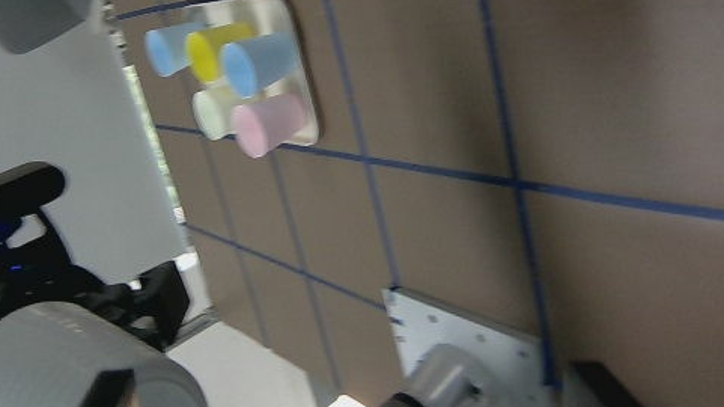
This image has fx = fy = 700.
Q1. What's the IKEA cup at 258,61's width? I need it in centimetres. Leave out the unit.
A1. 6.3

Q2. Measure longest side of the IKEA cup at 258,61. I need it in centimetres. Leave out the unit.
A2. 9.9

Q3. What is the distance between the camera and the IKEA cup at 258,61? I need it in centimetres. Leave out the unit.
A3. 89.8

